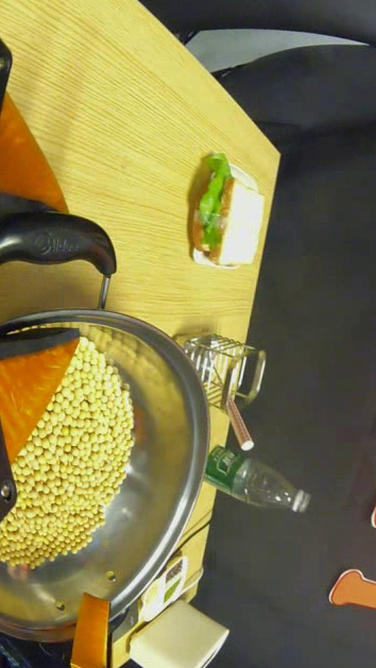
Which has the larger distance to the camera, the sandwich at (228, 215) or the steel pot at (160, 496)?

The sandwich

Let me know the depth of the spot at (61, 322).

13.5cm

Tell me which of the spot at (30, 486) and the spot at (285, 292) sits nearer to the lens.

The spot at (30, 486)

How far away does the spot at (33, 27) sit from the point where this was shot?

14.7cm

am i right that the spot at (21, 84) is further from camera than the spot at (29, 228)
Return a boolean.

True

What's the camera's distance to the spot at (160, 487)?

28.3cm

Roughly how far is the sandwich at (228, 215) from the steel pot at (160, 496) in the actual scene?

30.9cm

